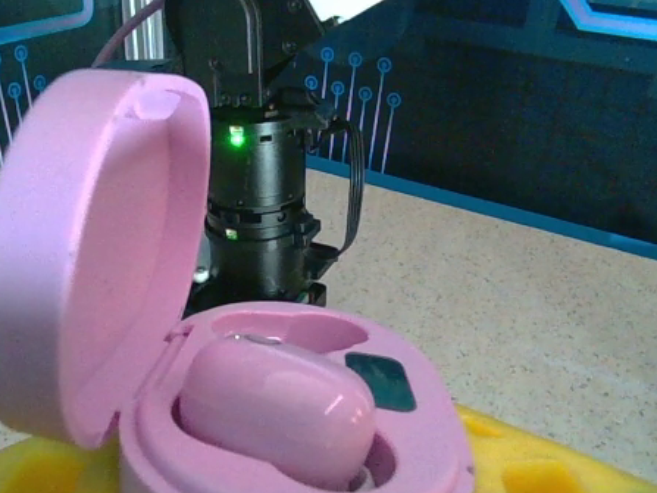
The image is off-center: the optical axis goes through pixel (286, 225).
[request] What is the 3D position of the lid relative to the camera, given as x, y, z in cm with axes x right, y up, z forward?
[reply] (-2.3, -0.9, 7.8)
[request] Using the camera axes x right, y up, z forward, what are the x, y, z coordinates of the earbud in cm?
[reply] (-0.3, -1.6, 5.5)
